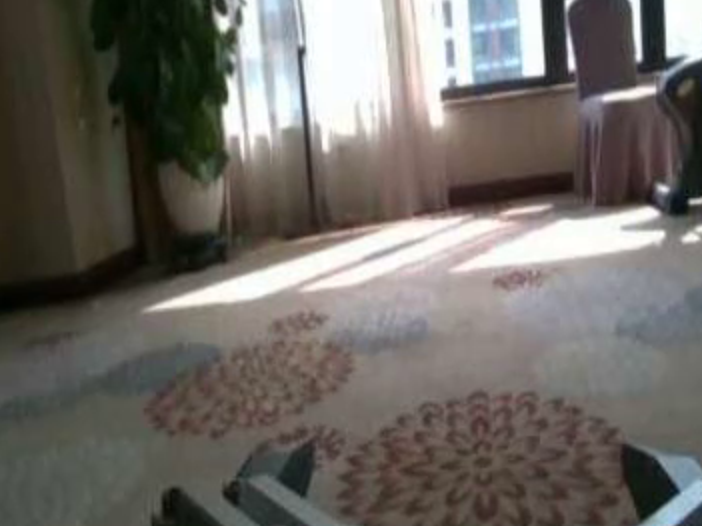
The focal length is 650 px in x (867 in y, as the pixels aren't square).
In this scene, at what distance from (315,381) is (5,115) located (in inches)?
84.62

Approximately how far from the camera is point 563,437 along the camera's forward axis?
4.265 feet

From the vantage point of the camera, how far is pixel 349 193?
12.920 ft

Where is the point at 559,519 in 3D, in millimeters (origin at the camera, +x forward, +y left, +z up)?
(1062, -350, -322)

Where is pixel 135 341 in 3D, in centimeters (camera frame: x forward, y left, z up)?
(247.1, 76.4, -20.8)

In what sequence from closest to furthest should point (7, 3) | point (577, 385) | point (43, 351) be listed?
point (577, 385) → point (43, 351) → point (7, 3)

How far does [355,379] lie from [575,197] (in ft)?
7.486

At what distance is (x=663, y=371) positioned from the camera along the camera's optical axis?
58.15 inches

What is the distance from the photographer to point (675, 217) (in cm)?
281.4

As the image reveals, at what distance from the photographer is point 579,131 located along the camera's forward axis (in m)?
3.600

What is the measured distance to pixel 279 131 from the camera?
3984mm

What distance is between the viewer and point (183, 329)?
8.109 feet

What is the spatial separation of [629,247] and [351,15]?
203.1 centimetres

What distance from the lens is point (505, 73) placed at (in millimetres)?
3989

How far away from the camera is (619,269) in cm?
225.5

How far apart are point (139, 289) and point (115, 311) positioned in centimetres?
30.4

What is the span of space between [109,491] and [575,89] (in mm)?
3165

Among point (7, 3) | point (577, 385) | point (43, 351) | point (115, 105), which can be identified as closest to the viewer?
point (577, 385)

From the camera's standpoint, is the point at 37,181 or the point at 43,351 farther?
the point at 37,181

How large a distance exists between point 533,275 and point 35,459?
1614 mm

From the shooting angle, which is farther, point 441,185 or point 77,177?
point 441,185

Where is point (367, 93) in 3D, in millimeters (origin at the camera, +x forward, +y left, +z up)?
(3873, -107, 759)
